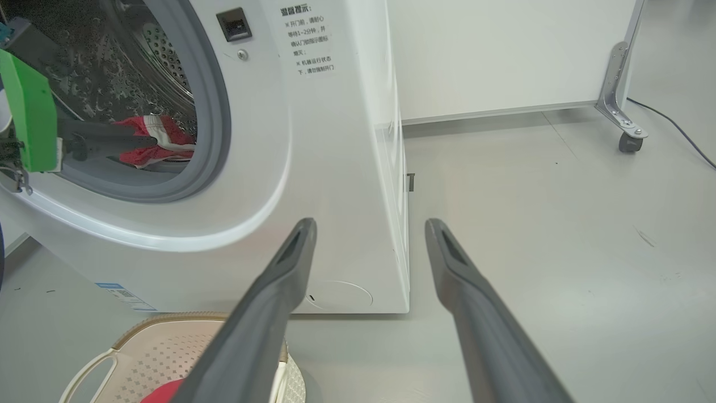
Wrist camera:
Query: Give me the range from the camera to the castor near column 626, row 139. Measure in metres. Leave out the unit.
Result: 0.66
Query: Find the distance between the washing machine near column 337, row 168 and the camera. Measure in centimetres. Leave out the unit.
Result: 26
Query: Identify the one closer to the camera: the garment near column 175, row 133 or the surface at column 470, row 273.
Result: surface at column 470, row 273
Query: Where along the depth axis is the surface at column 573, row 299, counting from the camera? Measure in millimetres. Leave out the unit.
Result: 439
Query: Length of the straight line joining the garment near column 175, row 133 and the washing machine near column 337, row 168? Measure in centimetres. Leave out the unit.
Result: 28
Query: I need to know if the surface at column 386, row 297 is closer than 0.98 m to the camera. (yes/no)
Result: yes
